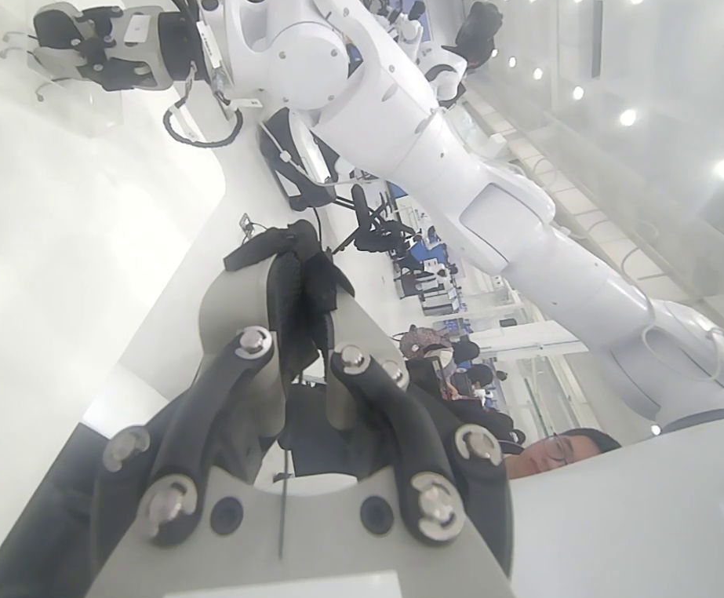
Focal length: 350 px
**Question:** Please identify which of the surface at (618, 169) and the surface at (18, 89) is nearest the camera.
**Answer:** the surface at (18, 89)

**Question:** Where along the depth axis is the surface at (103, 491), counting from the camera in cm? A rough figure will do. Say it as you would aloud.
**Answer:** six centimetres

**Question:** Camera distance of the surface at (539, 99) in cm? A rough figure will do. Say it as you would aloud.
**Answer:** five hundred sixty-two centimetres

**Question:** Out of the surface at (227, 206) and the surface at (583, 406), which one is the farther away?
**Answer:** the surface at (583, 406)

**Question:** Depth reading at the surface at (513, 29) in cm? A rough figure will do. Say it as you would aloud.
**Answer:** five hundred forty-six centimetres

